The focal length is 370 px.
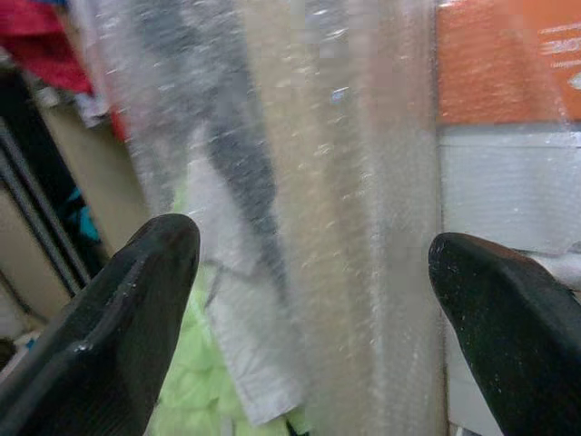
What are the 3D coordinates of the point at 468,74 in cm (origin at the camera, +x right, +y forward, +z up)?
(18.3, 37.7, 14.8)

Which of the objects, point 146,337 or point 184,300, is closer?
point 146,337

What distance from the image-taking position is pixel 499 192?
1.374 ft

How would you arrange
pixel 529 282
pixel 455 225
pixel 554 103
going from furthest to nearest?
pixel 455 225 > pixel 554 103 > pixel 529 282

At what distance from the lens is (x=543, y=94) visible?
1.158 ft

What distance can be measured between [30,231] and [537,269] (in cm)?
113.4

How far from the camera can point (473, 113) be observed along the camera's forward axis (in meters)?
0.39

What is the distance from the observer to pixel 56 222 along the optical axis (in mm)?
973

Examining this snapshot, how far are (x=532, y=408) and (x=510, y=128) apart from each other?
1.281 ft

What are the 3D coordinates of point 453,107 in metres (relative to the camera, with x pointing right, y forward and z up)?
(0.177, 0.400, 0.121)

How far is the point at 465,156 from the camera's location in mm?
421

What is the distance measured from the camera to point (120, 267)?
6.9cm

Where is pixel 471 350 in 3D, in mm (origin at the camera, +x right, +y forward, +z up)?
(40, 82, -30)

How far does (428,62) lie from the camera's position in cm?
37.2

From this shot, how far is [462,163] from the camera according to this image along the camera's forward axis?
0.43 m

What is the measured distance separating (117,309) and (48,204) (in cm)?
108.9

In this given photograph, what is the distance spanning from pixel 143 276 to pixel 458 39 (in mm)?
407

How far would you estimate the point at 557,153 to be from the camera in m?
0.37

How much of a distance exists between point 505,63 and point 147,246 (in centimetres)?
40.2

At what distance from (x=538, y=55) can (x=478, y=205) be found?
168 millimetres

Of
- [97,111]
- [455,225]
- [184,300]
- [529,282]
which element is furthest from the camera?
[97,111]

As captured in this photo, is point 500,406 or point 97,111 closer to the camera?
point 500,406

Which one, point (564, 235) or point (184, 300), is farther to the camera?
point (564, 235)
